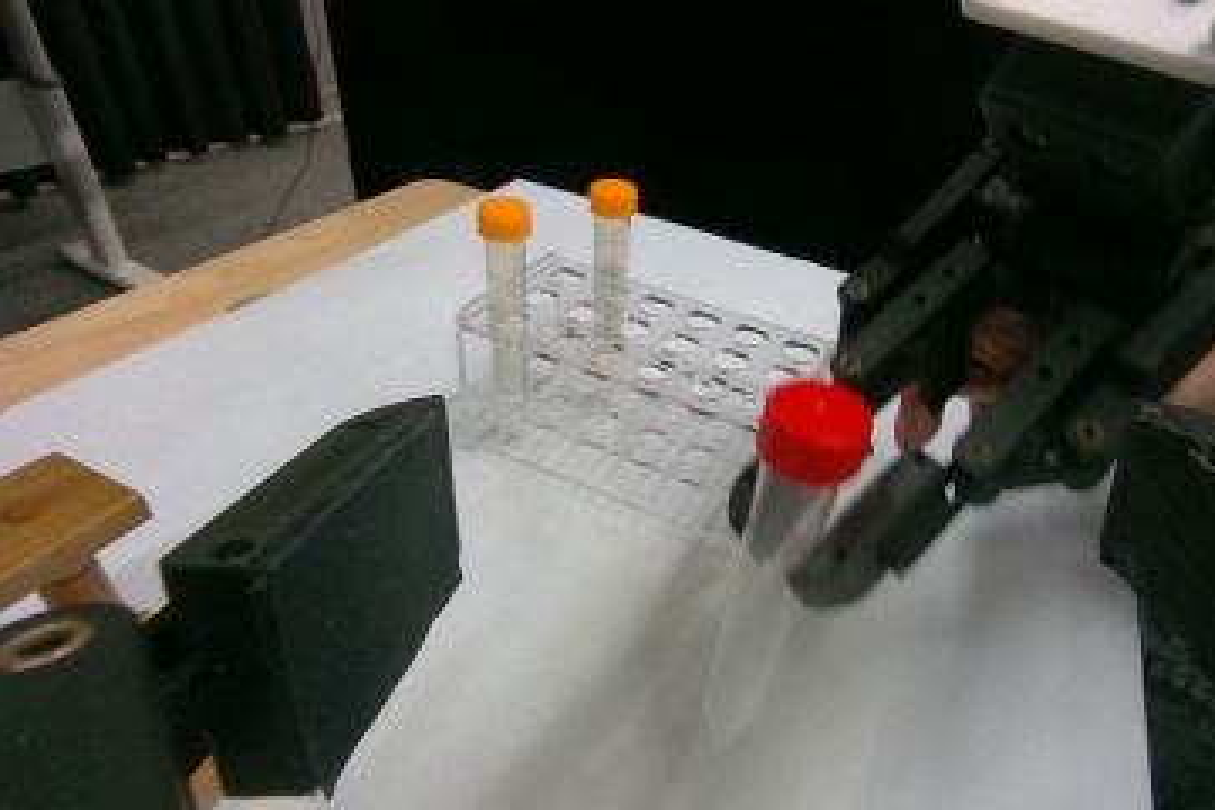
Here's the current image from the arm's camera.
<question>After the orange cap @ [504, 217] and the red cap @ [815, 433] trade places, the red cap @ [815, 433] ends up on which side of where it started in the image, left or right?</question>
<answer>left</answer>
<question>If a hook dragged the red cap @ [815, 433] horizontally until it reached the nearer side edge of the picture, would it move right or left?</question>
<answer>right</answer>
